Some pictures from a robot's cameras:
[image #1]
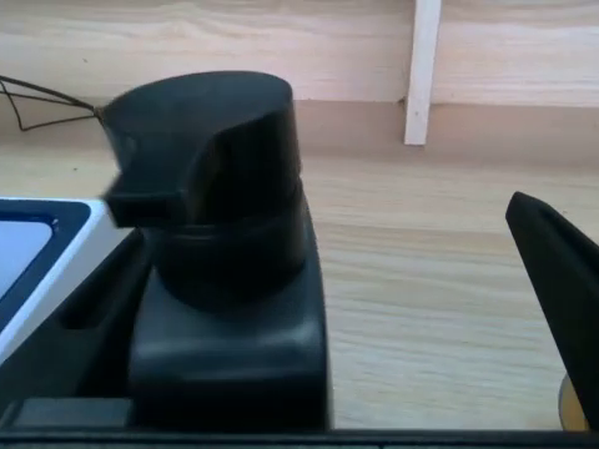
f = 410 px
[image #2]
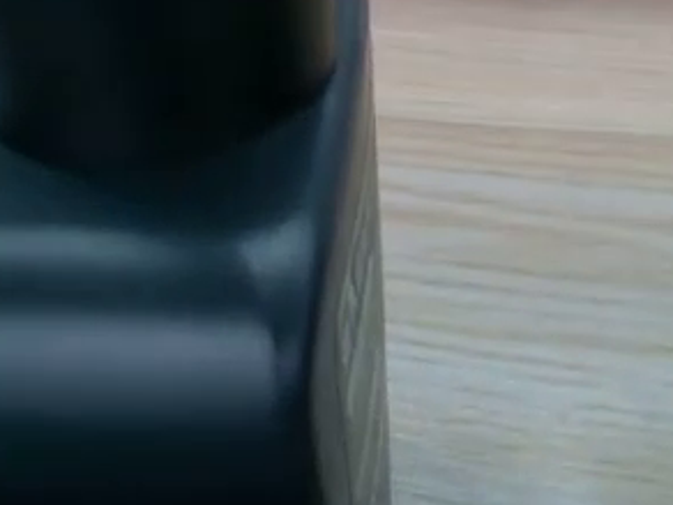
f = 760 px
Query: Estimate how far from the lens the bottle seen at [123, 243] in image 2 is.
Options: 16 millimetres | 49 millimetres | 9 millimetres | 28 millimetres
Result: 49 millimetres
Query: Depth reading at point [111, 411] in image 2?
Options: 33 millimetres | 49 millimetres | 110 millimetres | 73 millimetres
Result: 49 millimetres
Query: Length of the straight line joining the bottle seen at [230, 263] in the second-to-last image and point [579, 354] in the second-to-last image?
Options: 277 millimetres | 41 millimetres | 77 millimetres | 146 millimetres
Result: 77 millimetres
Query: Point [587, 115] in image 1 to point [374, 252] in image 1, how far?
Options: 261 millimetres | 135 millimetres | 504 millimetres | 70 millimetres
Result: 261 millimetres
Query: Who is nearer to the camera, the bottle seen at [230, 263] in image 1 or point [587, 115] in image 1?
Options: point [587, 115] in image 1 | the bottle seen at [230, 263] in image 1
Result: the bottle seen at [230, 263] in image 1
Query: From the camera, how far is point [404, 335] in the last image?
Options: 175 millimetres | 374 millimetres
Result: 175 millimetres
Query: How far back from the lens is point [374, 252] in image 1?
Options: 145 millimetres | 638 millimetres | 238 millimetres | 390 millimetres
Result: 238 millimetres
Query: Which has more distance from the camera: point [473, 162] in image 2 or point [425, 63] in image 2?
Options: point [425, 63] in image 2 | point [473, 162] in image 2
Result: point [425, 63] in image 2
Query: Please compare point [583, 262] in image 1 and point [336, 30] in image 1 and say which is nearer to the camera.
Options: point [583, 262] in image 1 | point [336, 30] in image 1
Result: point [583, 262] in image 1
